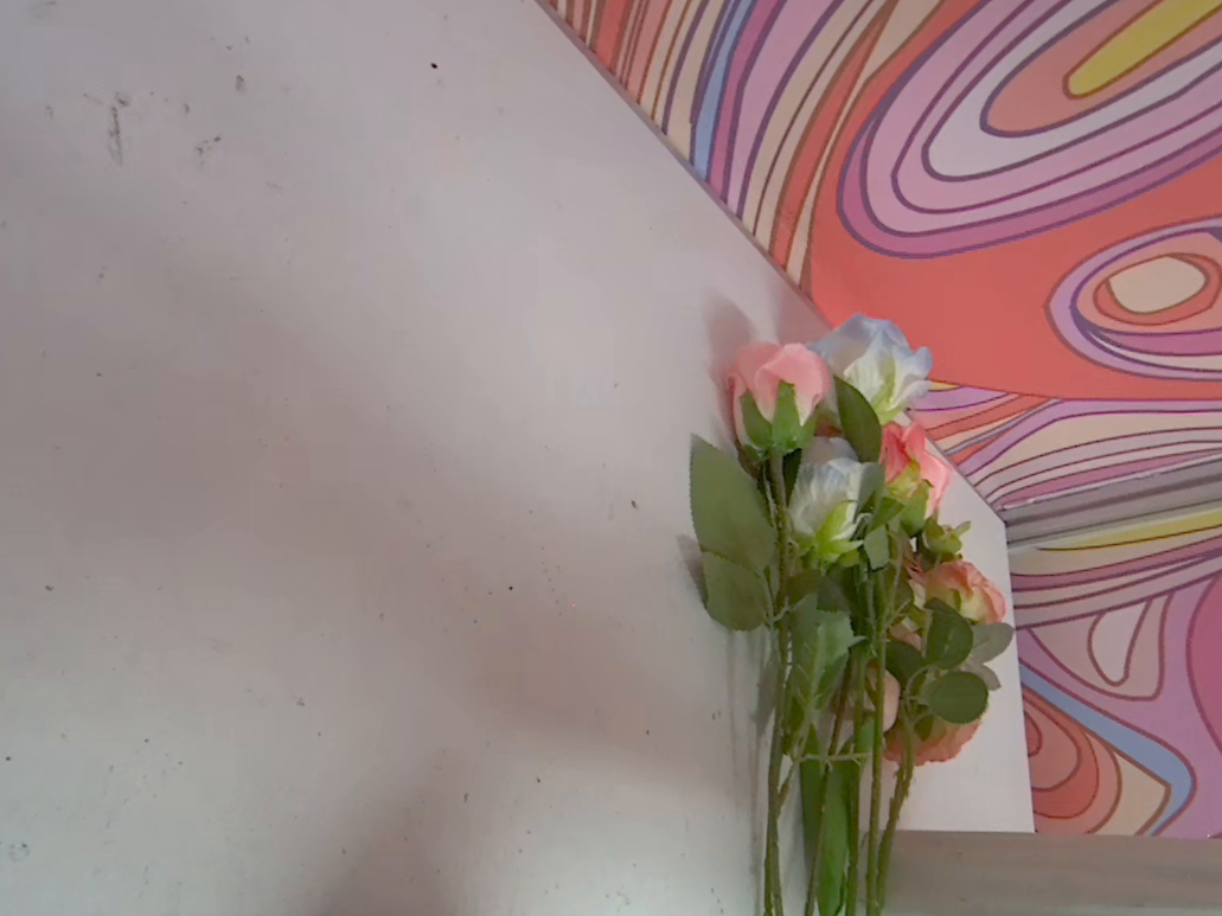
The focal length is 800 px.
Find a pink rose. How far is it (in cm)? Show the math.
Location: (771, 365)
Edges: (731, 397), (829, 371)
Size in pixels = √((829 - 731)² + (397 - 371)²) = 101 px
True size ≈ 5.6 cm
Depth = focal length × true size / size in pixels = 800 × 5.6 / 101 = 44.4 cm
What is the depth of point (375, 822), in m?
0.26
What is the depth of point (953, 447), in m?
0.75
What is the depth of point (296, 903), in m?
0.23
